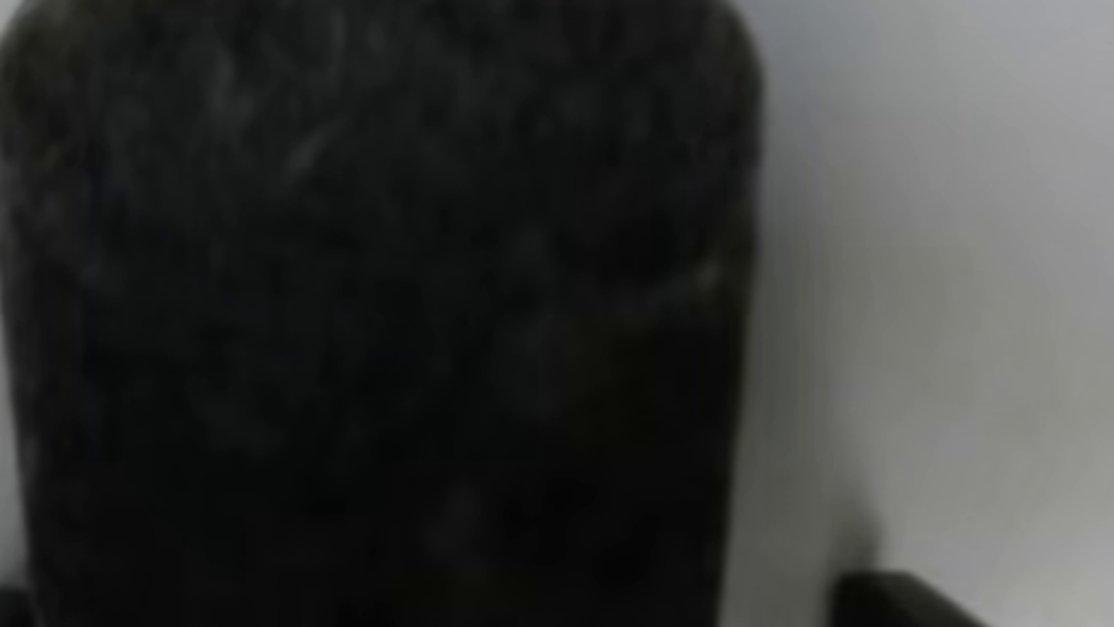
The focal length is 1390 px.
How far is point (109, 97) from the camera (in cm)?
8.5
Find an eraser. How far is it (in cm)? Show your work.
Pixel: (370, 414)
Opposite edges: (10, 369), (743, 369)
Size in the image = 743 - 10 = 733 px
True size ≈ 4.9 cm
Distance = focal length * true size / size in the image = 1390 * 4.9 / 733 = 9.3 cm
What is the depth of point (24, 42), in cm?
8.6
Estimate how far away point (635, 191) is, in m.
0.09
